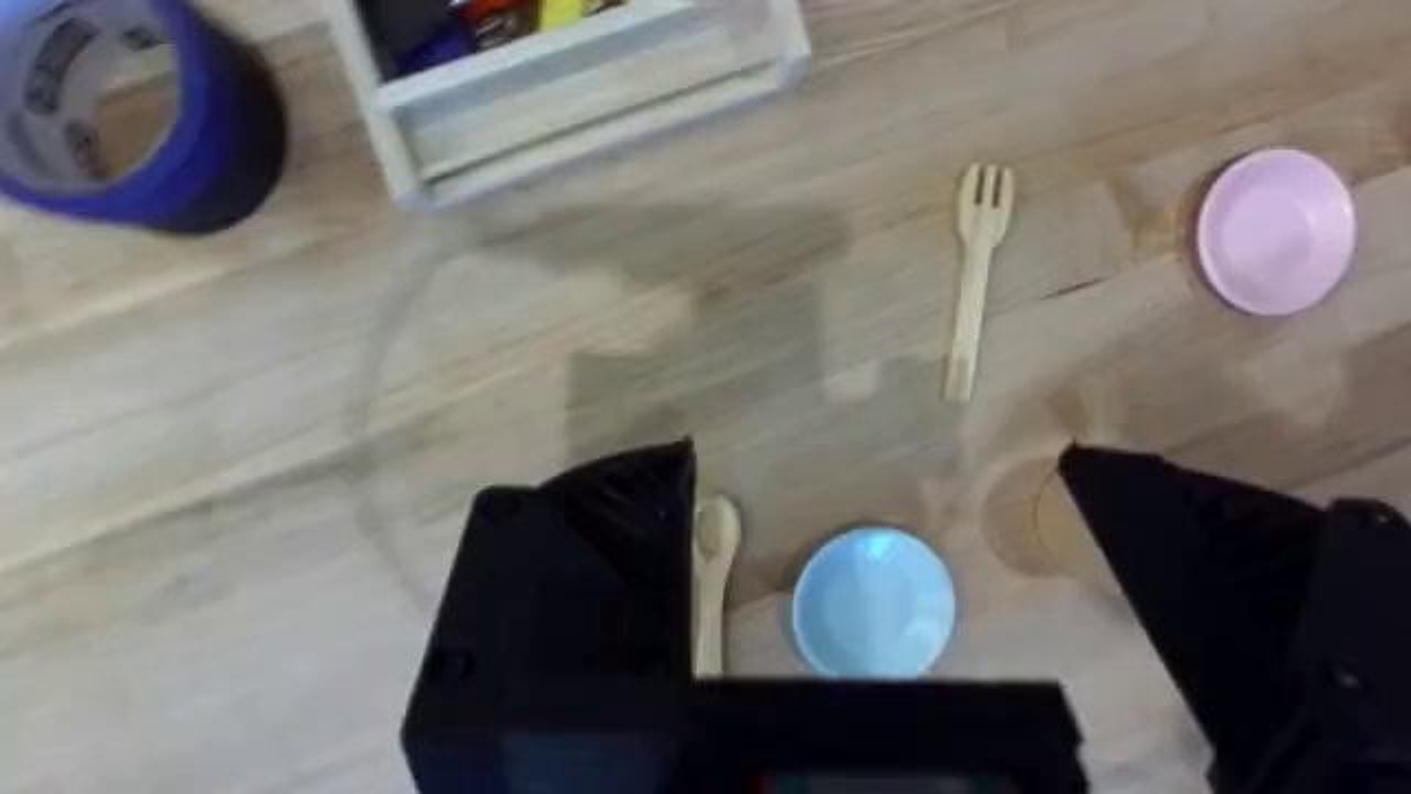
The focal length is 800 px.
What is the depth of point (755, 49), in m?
0.367
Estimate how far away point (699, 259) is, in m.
0.381
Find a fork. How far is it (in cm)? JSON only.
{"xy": [986, 186], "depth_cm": 38.6}
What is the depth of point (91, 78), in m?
0.342
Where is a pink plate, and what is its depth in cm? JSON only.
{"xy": [1275, 232], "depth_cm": 39.3}
